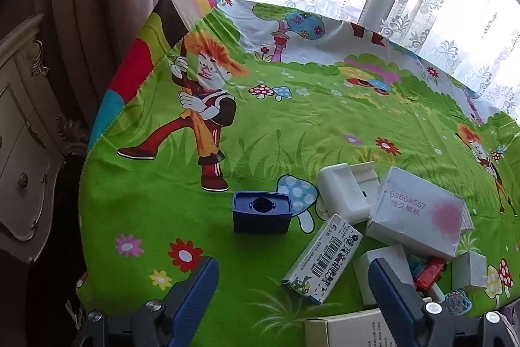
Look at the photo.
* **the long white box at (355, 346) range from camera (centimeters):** 12.4
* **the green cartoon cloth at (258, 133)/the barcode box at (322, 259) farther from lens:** green cartoon cloth
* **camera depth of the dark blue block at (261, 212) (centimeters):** 19.2
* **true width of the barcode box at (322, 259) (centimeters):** 3.7
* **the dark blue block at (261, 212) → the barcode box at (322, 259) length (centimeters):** 6.4
